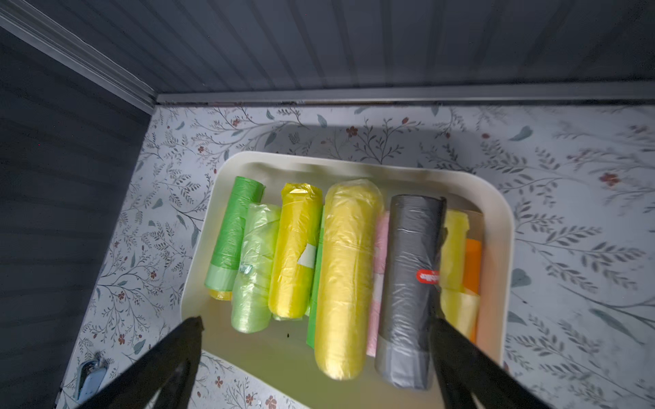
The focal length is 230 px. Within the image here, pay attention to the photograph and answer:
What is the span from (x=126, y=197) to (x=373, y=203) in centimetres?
58.7

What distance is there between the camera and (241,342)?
12.41 inches

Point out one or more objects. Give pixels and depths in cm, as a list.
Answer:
- storage box (318, 161): 29.9 cm
- grey roll (407, 283): 19.3 cm

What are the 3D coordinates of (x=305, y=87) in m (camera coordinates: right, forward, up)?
(-0.021, 0.423, 0.194)

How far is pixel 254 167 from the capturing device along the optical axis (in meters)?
0.358

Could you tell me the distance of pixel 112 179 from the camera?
0.550 metres

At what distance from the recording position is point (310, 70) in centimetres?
37.6

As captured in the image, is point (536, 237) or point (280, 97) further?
point (280, 97)

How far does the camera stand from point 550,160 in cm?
27.5

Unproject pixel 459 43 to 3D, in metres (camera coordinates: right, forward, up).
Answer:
(0.169, 0.272, 0.174)

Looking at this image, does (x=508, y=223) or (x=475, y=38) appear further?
(x=475, y=38)

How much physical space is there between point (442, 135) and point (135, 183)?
63.1 cm

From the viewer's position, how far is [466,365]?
0.072 meters

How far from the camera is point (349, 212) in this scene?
0.211m

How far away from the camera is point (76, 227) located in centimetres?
50.4

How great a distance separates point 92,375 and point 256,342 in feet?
1.183

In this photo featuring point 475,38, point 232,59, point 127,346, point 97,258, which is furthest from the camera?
point 97,258

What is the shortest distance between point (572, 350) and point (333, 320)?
0.253m
